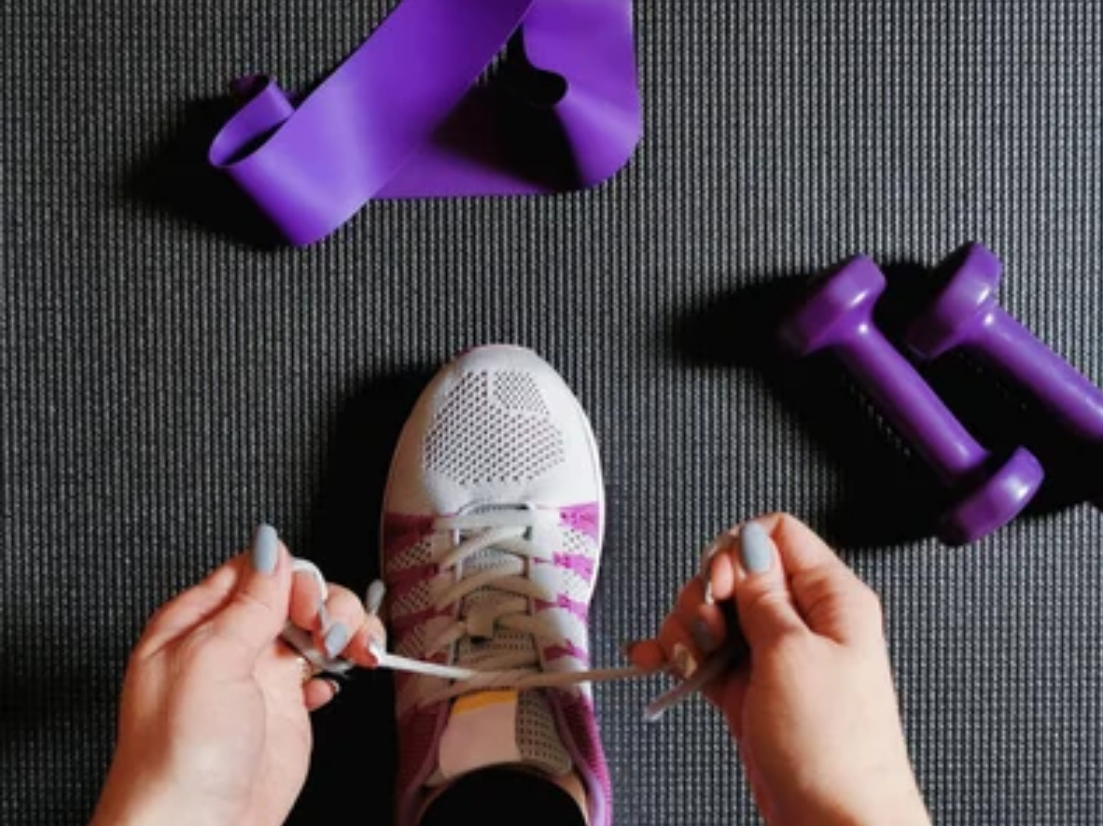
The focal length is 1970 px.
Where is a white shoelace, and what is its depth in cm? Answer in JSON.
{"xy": [499, 628], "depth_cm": 87.1}
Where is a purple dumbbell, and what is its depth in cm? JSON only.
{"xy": [914, 404], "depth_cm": 86.8}
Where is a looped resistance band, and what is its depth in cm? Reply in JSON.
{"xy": [446, 82], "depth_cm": 89.9}
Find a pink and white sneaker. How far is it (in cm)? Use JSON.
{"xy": [494, 581], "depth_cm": 88.0}
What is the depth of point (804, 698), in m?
0.712
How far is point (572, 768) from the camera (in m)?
0.831
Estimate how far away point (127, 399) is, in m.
0.902
